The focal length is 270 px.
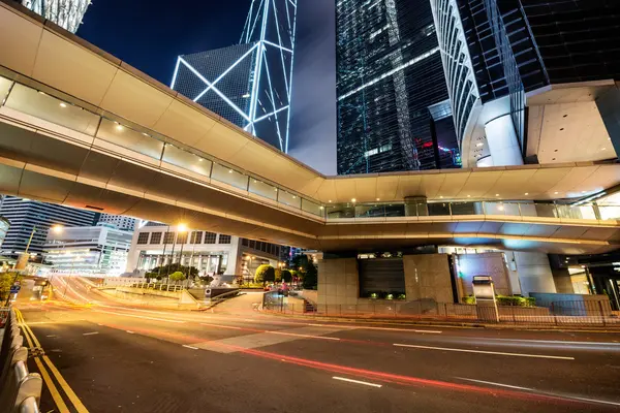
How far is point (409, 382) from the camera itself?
6.75 metres

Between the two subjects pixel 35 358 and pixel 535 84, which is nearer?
pixel 35 358

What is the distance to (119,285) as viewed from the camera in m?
53.1

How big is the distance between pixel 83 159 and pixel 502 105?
142 ft

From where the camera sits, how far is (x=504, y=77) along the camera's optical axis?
34.1 m

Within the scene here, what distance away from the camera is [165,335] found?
14.0 metres

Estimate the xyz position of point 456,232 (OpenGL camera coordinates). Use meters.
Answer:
(11.69, -2.11, -21.48)

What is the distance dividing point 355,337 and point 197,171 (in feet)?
38.4

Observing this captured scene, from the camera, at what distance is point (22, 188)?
1302 cm

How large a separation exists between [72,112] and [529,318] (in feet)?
92.0

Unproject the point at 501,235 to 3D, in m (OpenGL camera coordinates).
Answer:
(15.10, -2.32, -21.17)

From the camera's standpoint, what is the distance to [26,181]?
12258 mm

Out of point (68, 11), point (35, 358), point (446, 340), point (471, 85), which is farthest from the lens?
point (68, 11)

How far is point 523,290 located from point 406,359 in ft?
87.3

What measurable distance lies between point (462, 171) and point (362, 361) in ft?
52.8

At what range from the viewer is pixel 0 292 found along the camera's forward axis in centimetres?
2309

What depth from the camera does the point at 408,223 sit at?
2105 centimetres

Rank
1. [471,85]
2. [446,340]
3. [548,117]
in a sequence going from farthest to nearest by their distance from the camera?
[471,85]
[548,117]
[446,340]

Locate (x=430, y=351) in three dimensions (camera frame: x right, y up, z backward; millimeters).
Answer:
(4454, -5371, -9945)

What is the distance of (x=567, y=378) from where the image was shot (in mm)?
6887

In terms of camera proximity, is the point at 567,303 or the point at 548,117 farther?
the point at 548,117

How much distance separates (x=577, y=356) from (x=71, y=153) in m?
20.1

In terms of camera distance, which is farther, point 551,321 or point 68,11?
point 68,11
